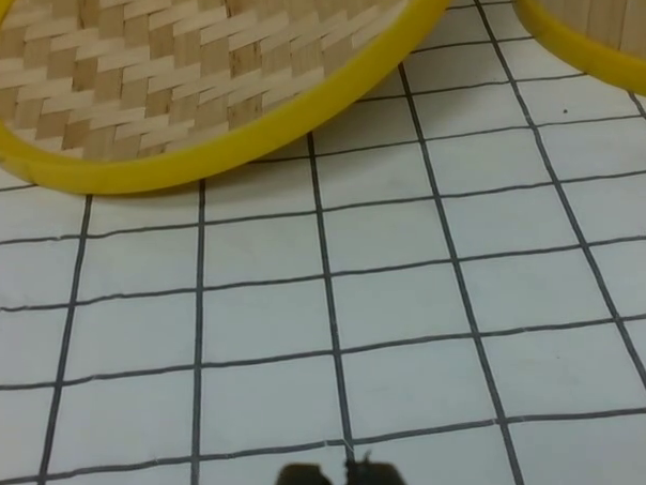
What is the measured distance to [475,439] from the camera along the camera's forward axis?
287 millimetres

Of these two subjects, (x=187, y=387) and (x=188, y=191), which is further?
(x=188, y=191)

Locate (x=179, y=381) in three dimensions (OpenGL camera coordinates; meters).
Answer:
(-0.047, -0.046, -0.314)

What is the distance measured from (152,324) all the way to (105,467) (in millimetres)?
62

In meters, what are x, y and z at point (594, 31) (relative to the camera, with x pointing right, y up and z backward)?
(0.117, 0.091, -0.424)

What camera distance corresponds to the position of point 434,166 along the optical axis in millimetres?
397

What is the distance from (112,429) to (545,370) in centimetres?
13.8

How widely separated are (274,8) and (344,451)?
23.9cm

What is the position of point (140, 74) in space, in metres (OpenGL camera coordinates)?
(-0.082, 0.076, -0.441)

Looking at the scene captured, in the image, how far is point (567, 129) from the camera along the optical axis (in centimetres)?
41.0

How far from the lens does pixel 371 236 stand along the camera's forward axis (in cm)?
36.6

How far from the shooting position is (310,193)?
0.390 m

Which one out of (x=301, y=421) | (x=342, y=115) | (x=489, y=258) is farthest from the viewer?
(x=342, y=115)

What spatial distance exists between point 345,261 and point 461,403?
79 mm

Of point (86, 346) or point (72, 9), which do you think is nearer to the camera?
point (86, 346)

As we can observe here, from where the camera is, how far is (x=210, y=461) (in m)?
0.287

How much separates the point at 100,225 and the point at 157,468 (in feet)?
0.418

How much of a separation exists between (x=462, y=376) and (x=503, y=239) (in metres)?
0.071

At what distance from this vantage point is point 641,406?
0.293 metres

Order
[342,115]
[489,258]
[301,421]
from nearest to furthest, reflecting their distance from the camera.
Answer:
[301,421]
[489,258]
[342,115]

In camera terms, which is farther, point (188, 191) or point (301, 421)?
point (188, 191)

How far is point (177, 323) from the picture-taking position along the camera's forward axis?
1.100 feet

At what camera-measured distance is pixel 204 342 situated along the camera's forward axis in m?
0.328
